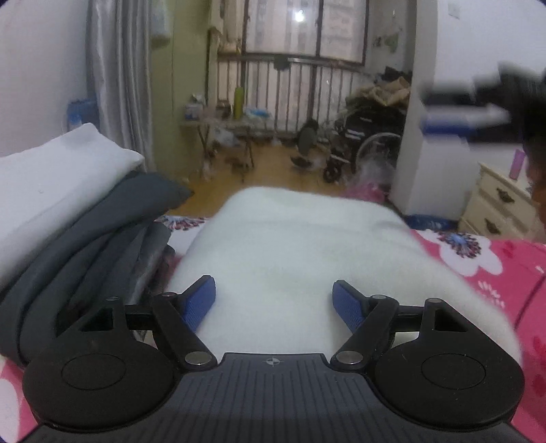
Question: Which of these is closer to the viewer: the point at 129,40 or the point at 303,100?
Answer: Looks like the point at 129,40.

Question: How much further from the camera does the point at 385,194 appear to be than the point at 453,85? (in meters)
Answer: 0.60 m, approximately.

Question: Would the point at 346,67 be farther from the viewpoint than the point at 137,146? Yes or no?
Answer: Yes

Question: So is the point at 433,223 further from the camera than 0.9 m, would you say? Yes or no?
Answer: Yes

